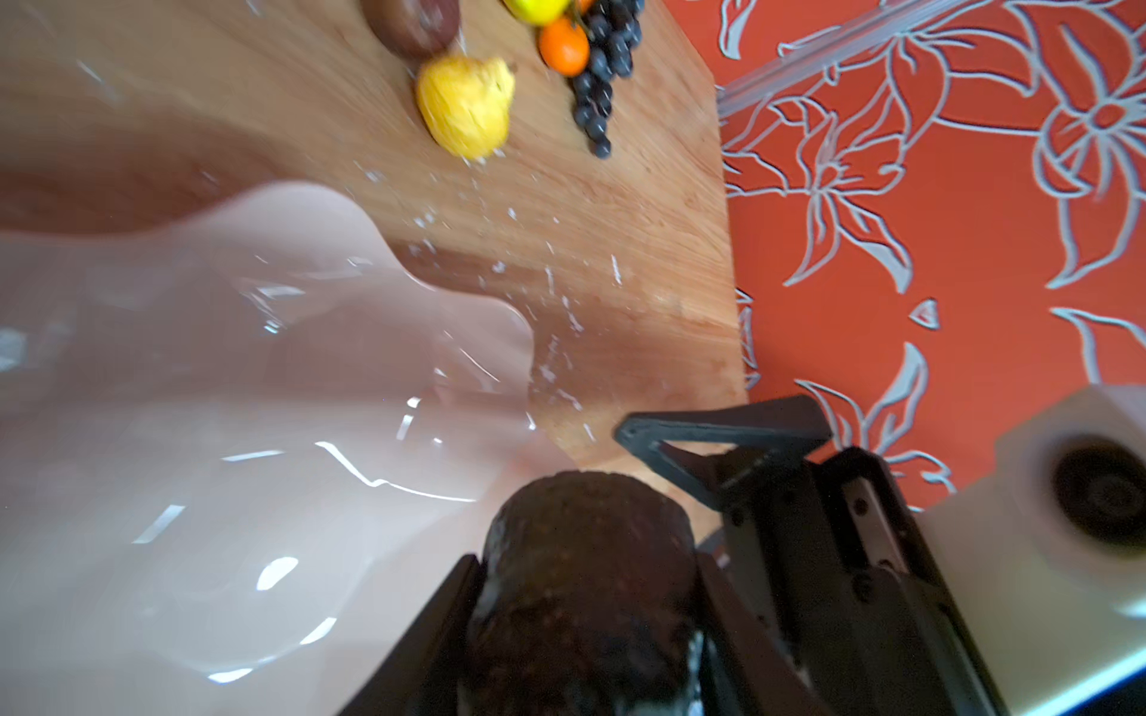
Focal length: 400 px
Does the lemon at (463, 88) surpass 1.2 in in width? (yes/no)
Yes.
Camera-to-lemon at (463, 88) range? Measure in inches. Round it. Digits only.
9
